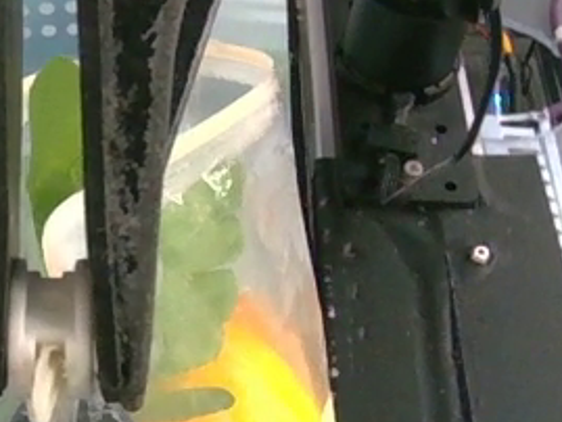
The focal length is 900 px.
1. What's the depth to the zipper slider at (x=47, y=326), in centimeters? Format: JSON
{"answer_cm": 9.6}
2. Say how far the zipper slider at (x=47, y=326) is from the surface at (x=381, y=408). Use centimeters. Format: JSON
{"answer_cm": 33.9}
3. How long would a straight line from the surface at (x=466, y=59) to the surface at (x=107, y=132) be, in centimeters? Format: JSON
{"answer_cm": 49.2}
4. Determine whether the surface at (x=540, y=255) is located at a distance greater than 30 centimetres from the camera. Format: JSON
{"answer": true}
